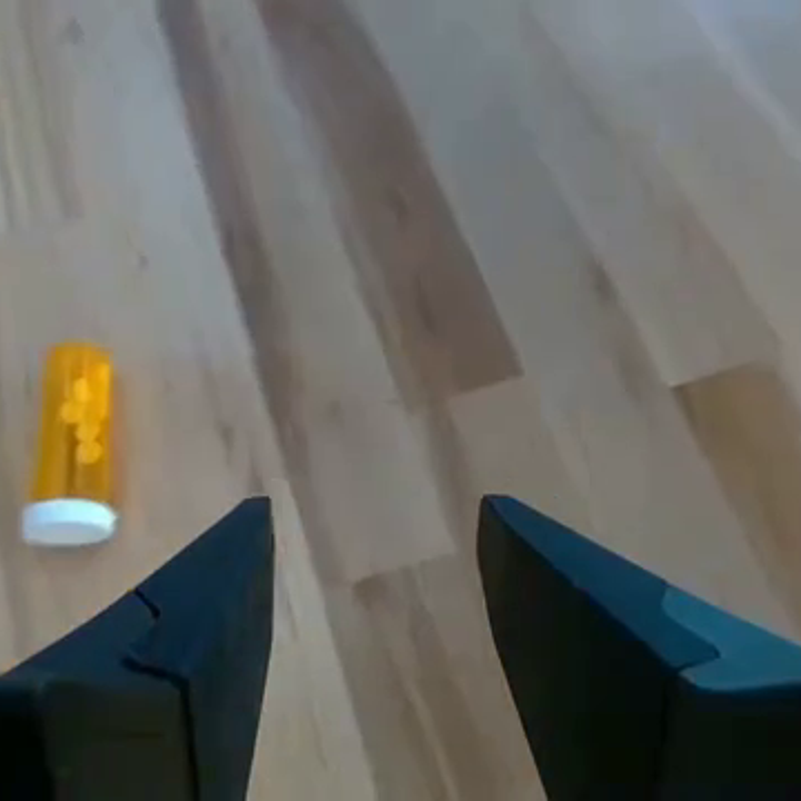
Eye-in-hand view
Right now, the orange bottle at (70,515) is 13.2 cm from the gripper tips.
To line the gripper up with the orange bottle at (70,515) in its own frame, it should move 8.4 cm left and 5.0 cm down.
